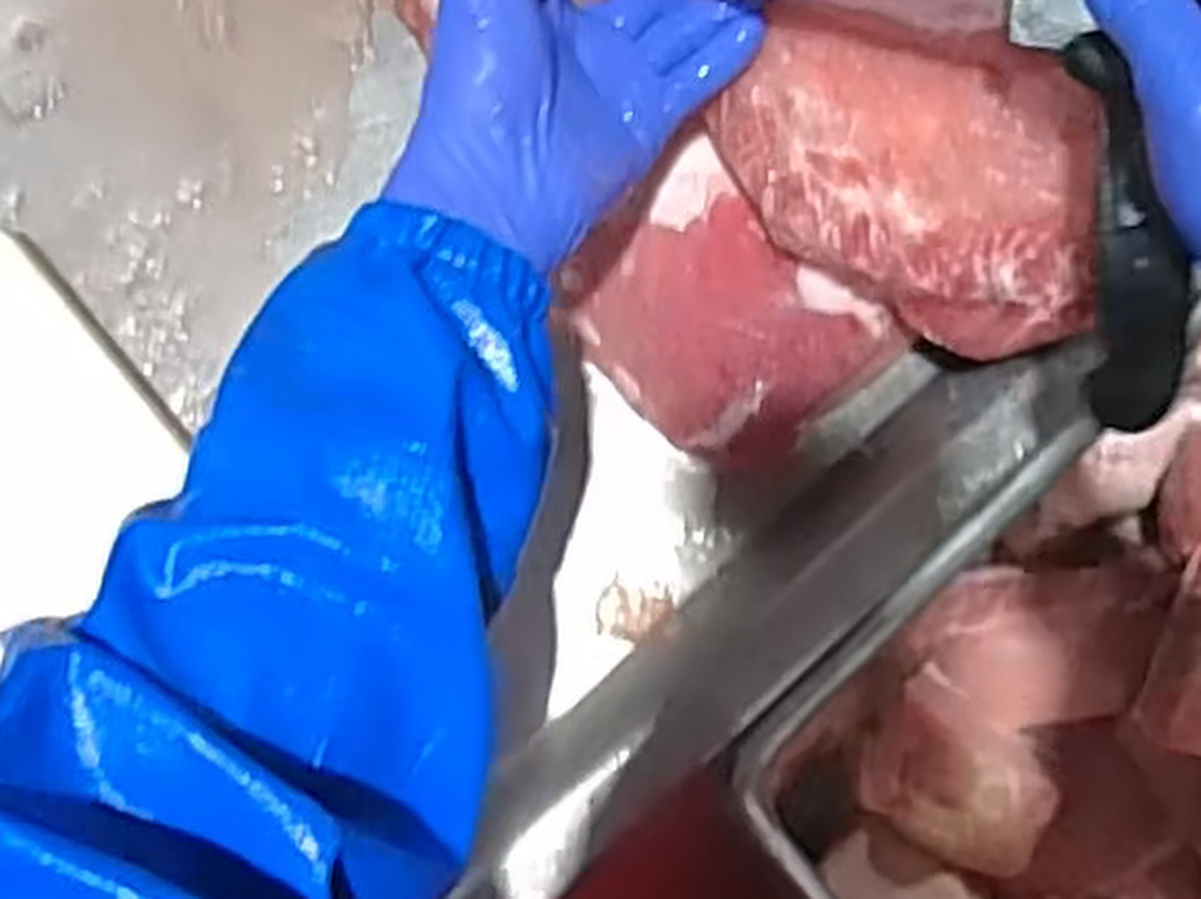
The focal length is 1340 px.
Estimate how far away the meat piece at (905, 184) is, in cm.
49.6
